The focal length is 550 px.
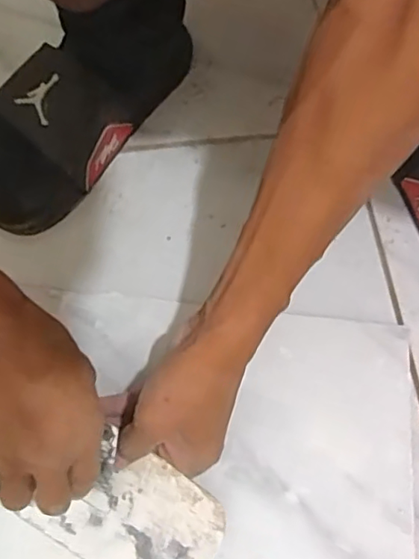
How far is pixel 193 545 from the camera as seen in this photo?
1.151ft

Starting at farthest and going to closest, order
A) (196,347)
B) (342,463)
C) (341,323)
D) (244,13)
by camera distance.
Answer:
1. (244,13)
2. (341,323)
3. (342,463)
4. (196,347)

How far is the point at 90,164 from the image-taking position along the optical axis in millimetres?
497

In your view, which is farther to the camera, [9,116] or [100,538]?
[9,116]

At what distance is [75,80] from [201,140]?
5.13 inches

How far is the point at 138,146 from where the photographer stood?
535mm

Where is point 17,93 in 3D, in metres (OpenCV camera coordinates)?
(-0.161, -0.151, 0.480)

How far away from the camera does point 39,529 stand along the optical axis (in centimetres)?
37.4

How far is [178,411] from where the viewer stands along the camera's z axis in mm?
334

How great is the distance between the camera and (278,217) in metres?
0.314

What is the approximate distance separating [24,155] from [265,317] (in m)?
0.260

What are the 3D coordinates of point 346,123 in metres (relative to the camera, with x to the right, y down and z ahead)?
(0.068, -0.075, 0.287)

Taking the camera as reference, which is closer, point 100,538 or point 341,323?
point 100,538

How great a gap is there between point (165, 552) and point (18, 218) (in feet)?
0.957

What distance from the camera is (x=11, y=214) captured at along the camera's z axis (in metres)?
0.463

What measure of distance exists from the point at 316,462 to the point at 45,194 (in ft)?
1.022

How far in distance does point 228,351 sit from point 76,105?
0.836ft

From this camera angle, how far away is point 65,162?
18.59 inches

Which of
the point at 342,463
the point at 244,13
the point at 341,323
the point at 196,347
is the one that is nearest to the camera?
the point at 196,347

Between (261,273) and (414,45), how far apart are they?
0.132 meters

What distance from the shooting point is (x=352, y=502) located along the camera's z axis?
1.295 feet

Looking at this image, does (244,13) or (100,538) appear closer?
(100,538)

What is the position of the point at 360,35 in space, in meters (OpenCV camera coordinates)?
(0.071, -0.113, 0.281)
